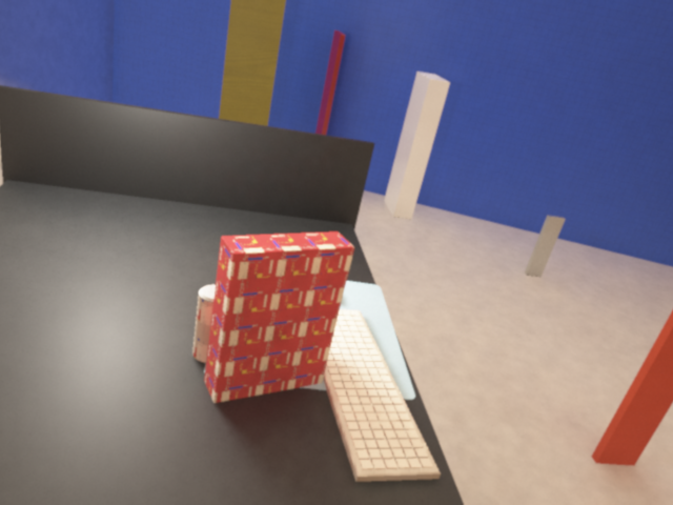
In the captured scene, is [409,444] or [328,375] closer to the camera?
[409,444]

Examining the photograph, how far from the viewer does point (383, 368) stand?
39.73 inches

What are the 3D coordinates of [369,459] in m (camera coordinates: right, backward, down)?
(0.049, -0.808, 0.305)

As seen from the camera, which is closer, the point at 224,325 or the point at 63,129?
the point at 224,325

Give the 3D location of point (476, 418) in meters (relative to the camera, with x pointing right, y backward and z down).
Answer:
(0.559, -2.208, 0.661)

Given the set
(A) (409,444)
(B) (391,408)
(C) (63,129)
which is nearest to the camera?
(A) (409,444)

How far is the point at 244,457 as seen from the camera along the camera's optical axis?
0.779 meters

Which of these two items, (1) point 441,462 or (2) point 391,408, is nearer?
(1) point 441,462

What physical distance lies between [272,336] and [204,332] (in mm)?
137

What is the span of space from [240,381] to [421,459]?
0.991 ft

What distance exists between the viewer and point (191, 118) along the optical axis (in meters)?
1.448

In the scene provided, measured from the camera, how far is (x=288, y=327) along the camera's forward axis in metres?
0.860

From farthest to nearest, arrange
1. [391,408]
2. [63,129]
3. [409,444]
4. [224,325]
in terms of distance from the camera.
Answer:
[63,129] > [391,408] > [409,444] > [224,325]

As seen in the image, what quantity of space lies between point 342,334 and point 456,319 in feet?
6.298

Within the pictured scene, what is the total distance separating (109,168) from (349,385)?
96.0 cm

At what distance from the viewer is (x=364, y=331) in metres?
1.110

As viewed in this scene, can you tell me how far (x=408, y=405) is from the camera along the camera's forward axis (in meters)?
0.959

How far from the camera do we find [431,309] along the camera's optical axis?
2.927m

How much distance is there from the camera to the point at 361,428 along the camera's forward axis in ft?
2.812

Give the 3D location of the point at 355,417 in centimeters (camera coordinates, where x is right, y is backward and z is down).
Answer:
(3.1, -88.0, 26.5)

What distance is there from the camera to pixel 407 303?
2935 millimetres

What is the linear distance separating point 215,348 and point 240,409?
0.109 meters

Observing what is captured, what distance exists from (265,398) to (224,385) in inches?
3.17
